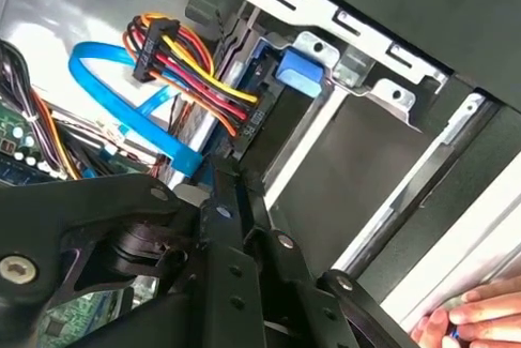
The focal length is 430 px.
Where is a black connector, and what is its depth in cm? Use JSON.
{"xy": [163, 27], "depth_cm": 15.9}
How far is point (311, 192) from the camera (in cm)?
29.0
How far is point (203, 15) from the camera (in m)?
0.136
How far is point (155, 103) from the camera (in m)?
0.253
